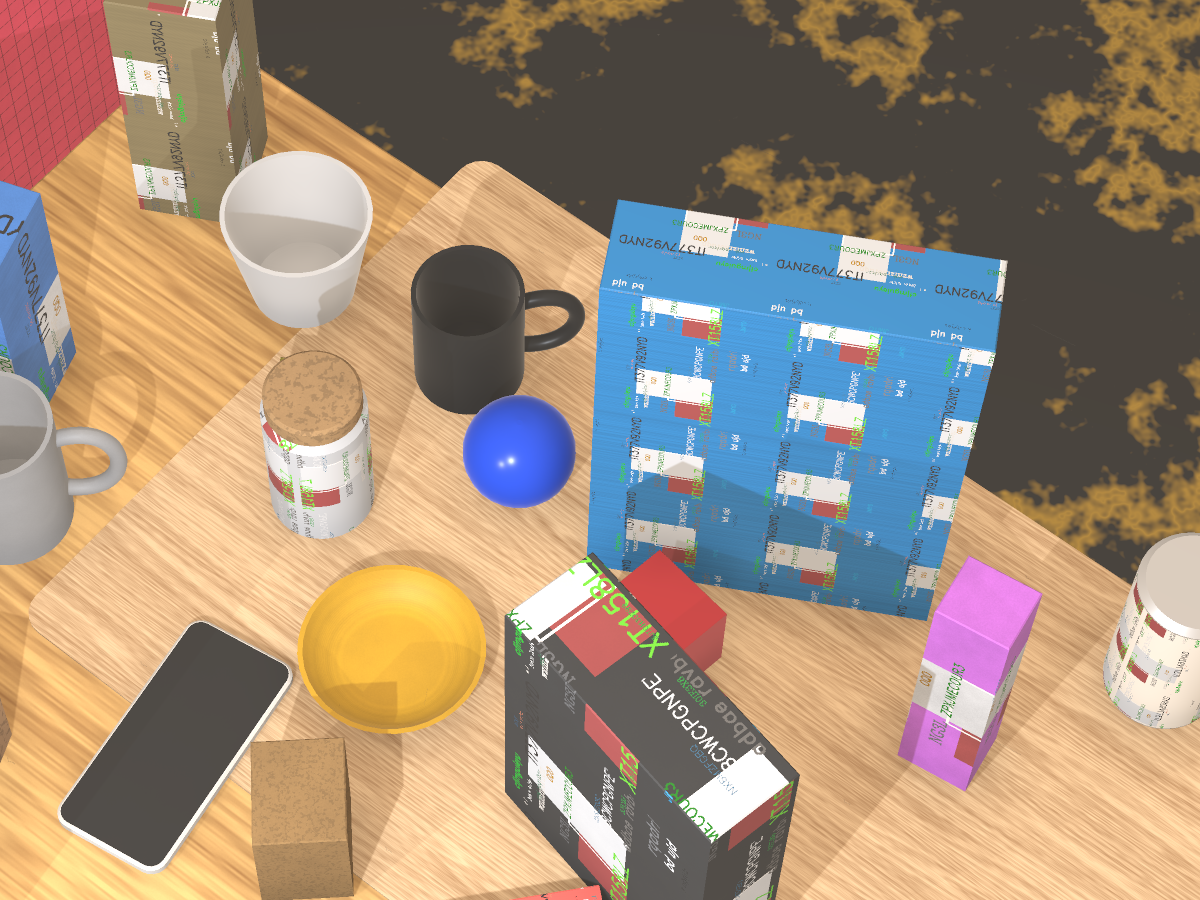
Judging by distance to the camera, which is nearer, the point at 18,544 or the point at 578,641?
the point at 578,641

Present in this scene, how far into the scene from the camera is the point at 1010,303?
2.671m

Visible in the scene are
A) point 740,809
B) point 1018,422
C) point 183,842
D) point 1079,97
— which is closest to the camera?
point 740,809

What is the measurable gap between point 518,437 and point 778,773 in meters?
0.345

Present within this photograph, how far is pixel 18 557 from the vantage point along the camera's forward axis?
181.0 centimetres

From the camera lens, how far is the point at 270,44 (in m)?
2.790

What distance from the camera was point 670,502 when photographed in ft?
5.718

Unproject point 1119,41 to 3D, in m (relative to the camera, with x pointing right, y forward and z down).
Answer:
(0.471, 2.817, -0.371)

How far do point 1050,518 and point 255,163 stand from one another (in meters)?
0.935

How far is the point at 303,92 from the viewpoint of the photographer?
276.4 cm

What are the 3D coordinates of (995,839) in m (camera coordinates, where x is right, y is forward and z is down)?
(0.222, 1.744, 0.219)

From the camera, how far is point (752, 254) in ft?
5.183

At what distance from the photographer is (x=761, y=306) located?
156.4 centimetres

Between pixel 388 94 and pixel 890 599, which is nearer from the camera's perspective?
pixel 890 599

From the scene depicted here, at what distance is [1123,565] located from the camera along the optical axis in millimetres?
2545

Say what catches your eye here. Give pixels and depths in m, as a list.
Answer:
- box [968, 672]: 1.645 m

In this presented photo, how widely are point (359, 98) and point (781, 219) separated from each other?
0.393 m

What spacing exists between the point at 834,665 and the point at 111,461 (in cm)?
43.4
